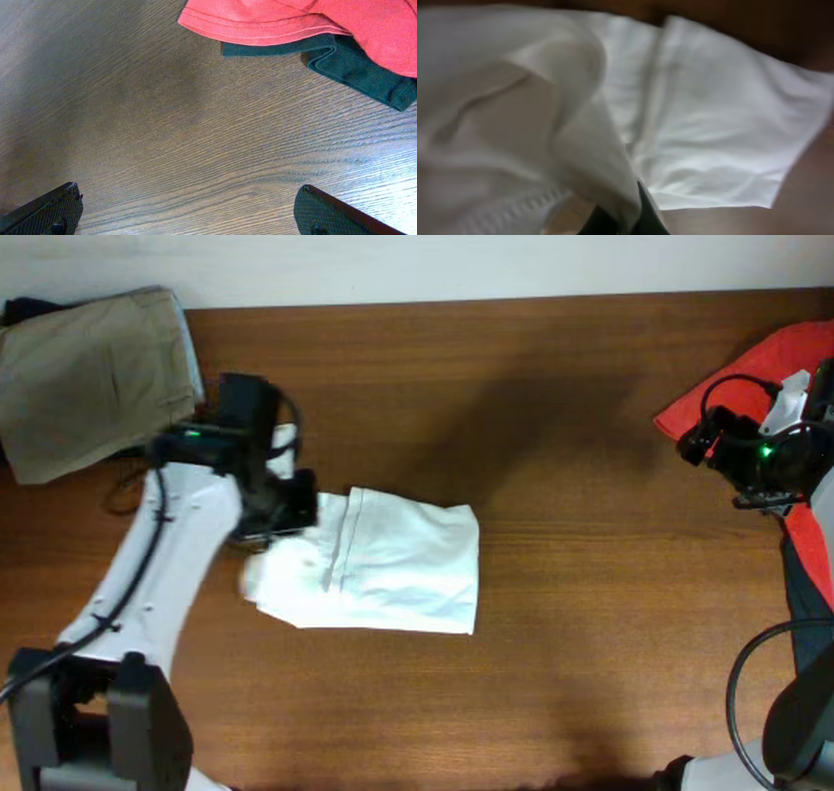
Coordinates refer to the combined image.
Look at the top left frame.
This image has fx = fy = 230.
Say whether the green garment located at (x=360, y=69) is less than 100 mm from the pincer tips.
No.
